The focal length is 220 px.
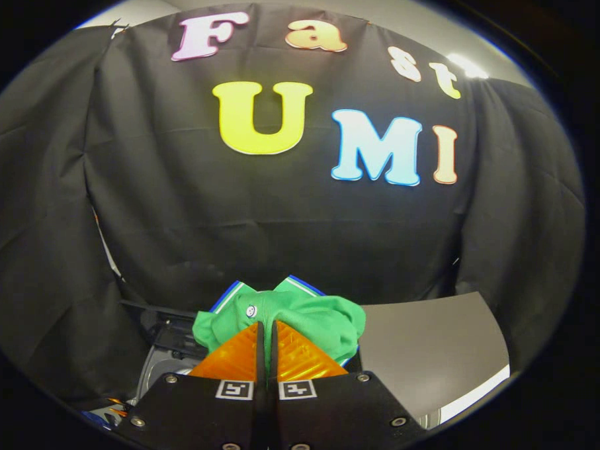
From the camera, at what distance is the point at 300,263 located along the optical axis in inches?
35.10

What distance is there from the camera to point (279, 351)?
0.096m

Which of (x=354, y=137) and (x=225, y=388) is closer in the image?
(x=225, y=388)

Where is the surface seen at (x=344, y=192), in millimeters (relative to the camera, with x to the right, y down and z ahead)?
(173, -140, 807)

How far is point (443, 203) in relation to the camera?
2.860 feet

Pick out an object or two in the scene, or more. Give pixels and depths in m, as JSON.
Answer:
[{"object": "bunched green garment", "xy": [317, 317], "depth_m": 0.140}, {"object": "washing machine", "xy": [161, 357], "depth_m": 0.366}]

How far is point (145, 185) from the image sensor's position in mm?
588

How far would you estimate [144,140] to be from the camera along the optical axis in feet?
1.705

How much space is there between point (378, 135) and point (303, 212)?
45.0 centimetres

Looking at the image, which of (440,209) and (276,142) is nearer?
(276,142)

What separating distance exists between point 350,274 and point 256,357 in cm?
92.0

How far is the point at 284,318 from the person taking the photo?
0.445ft

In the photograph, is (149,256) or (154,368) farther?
(149,256)

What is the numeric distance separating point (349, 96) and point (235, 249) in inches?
31.39

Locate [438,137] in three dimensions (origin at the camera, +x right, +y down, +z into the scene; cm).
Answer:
(62.6, -44.0, 73.8)

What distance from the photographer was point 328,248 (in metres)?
0.883

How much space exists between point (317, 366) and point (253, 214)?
73.0 centimetres

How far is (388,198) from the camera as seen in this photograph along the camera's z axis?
2.715 feet
